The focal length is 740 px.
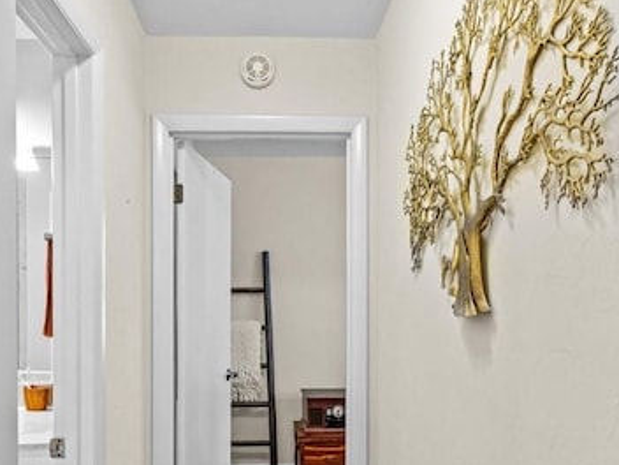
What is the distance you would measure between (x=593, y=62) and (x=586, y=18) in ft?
0.26

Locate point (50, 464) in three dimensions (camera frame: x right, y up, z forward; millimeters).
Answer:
(-774, -689, 2129)

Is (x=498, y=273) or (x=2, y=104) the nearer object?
(x=2, y=104)

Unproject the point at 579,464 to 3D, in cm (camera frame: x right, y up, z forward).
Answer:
(37, -32, 103)

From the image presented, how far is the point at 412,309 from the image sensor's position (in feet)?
7.25

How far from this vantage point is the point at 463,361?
1.63 metres

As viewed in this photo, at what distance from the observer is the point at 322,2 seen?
2.62m

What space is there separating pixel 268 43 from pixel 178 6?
0.44 metres

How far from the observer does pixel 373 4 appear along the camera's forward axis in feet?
8.67

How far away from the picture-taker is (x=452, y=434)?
1.70m

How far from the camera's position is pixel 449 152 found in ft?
5.76

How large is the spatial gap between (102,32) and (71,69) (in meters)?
0.19

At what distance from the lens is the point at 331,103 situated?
294cm

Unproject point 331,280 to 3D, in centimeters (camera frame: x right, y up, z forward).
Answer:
(15, -33, 500)

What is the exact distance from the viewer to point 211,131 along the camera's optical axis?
2.91 m

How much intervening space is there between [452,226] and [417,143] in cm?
45

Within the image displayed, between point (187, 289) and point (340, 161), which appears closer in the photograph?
point (187, 289)

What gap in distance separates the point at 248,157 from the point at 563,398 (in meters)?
4.04

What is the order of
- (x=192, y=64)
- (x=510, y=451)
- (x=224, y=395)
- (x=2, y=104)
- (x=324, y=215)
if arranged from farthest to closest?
(x=324, y=215) → (x=224, y=395) → (x=192, y=64) → (x=510, y=451) → (x=2, y=104)

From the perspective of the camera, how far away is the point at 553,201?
1.15 m

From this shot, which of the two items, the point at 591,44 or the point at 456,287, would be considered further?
the point at 456,287

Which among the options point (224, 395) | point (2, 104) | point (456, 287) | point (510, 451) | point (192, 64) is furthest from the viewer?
point (224, 395)

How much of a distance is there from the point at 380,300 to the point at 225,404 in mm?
1250
